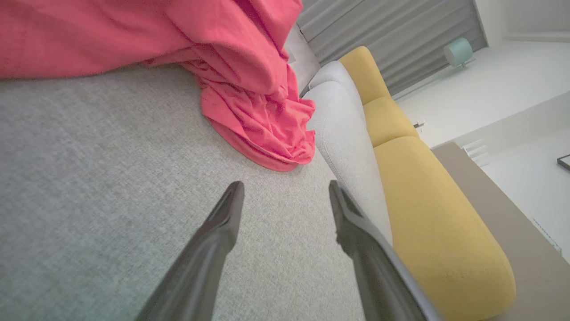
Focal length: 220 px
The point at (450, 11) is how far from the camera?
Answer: I'd estimate 2721 millimeters.
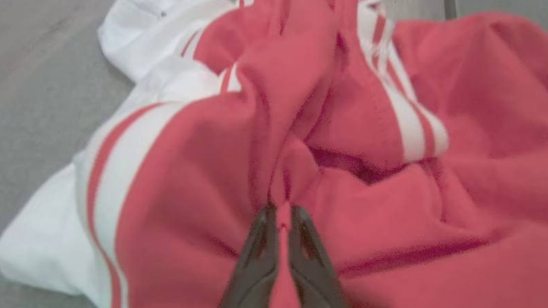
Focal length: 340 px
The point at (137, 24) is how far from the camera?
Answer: I'd estimate 227 millimeters.
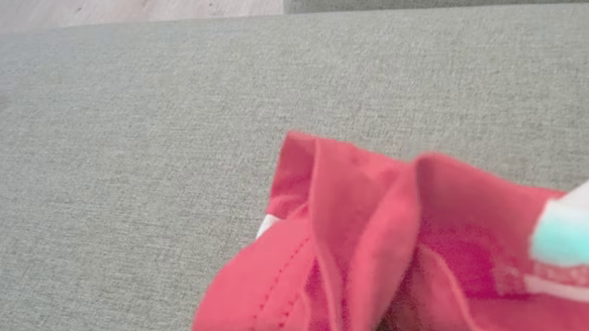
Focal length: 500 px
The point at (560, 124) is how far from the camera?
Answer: I'd estimate 188 millimeters.
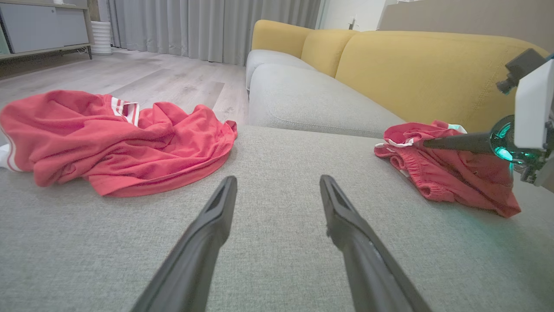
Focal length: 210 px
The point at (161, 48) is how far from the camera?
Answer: I'd estimate 3270 millimeters.
